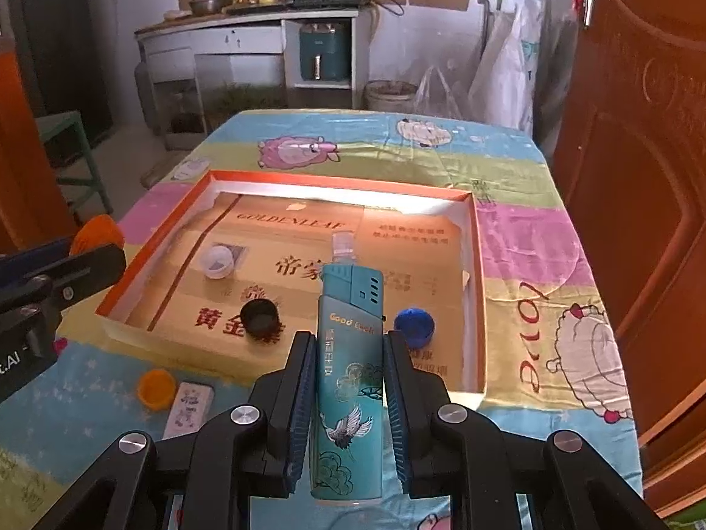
- Before I do anything, I need to know how wide the black cap is.
a. 14 mm
b. 29 mm
- b
- What's the depth to the upright teal lighter?
a. 112 mm
b. 192 mm
- a
- What is the distance between the upright teal lighter @ (349, 376) and the black cap @ (260, 317), measured point to point?
a. 873 mm
b. 1901 mm
c. 184 mm
d. 401 mm
- c
- What's the distance to the black cap from the camera position?
a. 184 mm
b. 281 mm
- b
